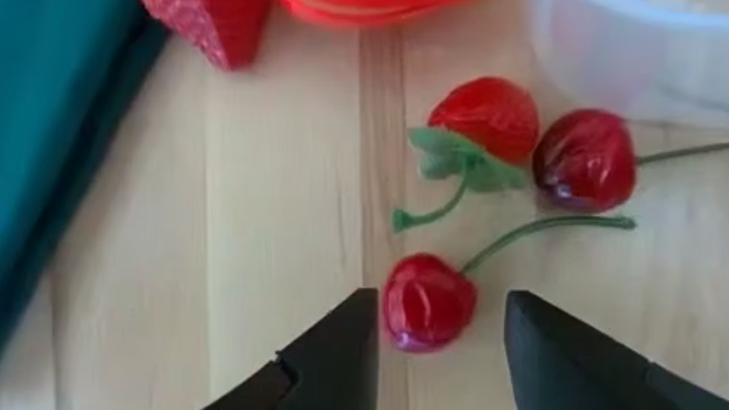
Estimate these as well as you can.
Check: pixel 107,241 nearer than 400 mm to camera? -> Yes
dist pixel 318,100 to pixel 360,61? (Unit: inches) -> 0.6 in
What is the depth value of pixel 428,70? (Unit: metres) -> 0.145 m
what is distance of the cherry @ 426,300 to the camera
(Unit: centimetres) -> 12.1 cm
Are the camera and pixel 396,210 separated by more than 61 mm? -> Yes
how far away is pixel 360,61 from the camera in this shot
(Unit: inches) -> 5.9 in
